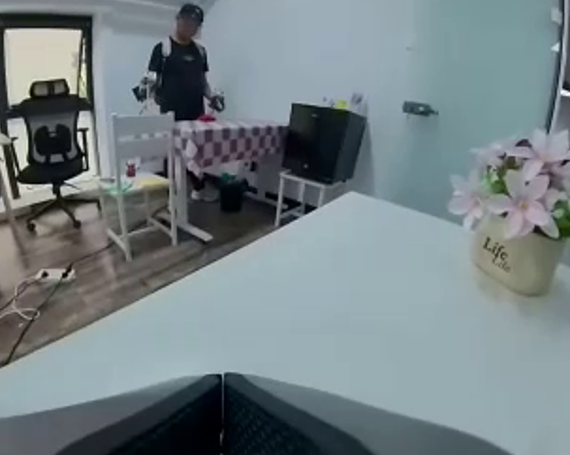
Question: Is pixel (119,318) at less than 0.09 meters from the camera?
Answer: no

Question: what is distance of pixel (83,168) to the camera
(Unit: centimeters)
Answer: Around 186.8 centimeters.

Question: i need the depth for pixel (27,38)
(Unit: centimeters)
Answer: Roughly 162.3 centimeters.

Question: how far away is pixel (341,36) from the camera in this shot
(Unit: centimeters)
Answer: Pixel (341,36) sits about 198.1 centimeters away.

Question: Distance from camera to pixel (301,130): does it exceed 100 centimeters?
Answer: yes

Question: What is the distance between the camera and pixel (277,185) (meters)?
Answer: Its depth is about 2.707 meters.

